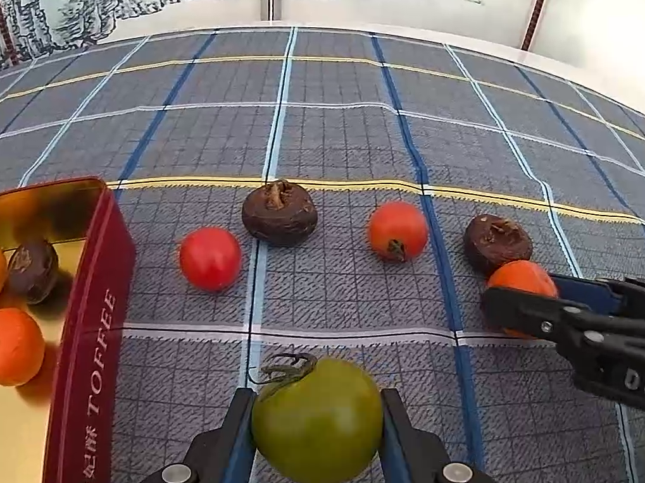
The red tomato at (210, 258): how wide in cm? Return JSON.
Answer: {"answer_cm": 3}
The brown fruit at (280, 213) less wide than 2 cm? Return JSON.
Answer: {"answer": false}
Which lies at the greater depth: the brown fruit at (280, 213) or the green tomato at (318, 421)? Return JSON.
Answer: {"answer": "brown fruit"}
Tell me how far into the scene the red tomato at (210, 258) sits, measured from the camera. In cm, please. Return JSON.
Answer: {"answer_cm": 18}
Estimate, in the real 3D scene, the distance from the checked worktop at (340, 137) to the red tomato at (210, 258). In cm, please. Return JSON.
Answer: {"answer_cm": 16}
